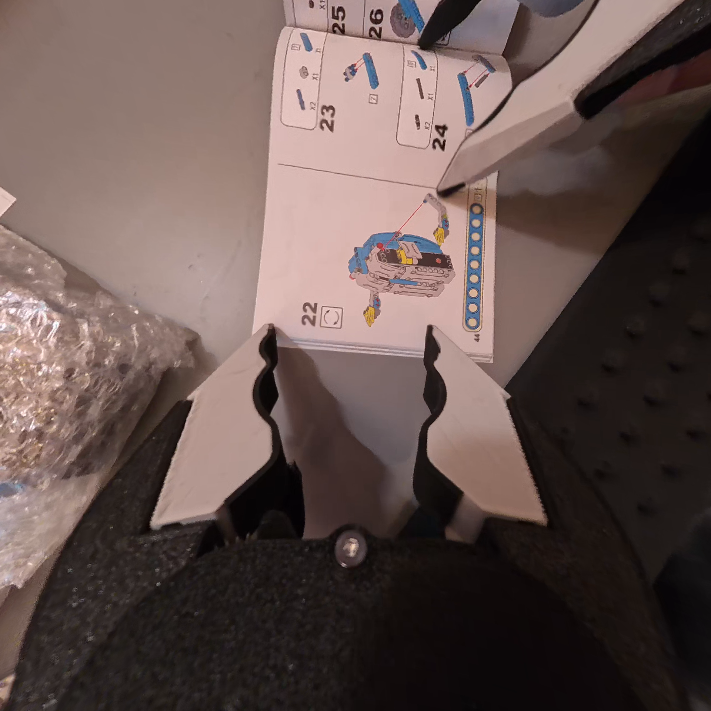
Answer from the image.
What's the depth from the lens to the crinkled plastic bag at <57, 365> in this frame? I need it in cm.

10.6 centimetres

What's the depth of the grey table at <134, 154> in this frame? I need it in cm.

16.1 centimetres

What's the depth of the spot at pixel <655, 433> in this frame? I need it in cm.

14.0 centimetres

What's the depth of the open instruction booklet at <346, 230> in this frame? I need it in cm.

16.3 centimetres

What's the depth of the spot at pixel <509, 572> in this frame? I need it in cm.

4.9 centimetres

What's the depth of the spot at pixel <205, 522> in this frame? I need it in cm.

5.9 centimetres

